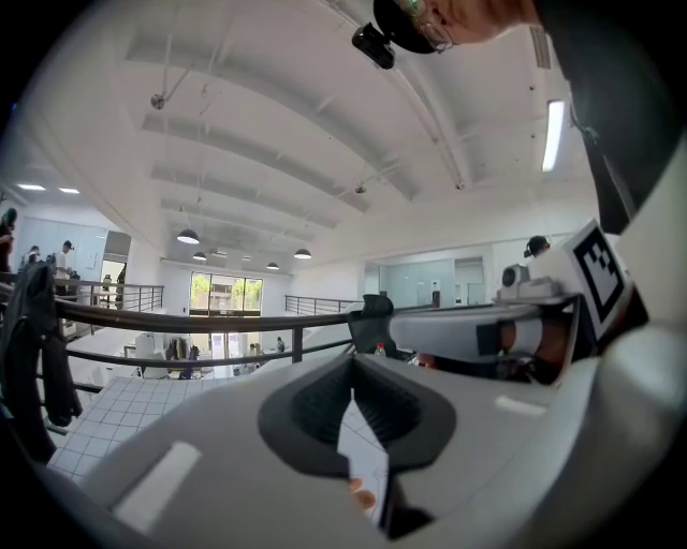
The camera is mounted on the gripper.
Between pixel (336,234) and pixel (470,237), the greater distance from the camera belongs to pixel (336,234).
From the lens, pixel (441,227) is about 3.12 metres away.
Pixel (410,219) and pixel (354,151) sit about 2.06 metres from each other.
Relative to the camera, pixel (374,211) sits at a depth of 4.35 metres.
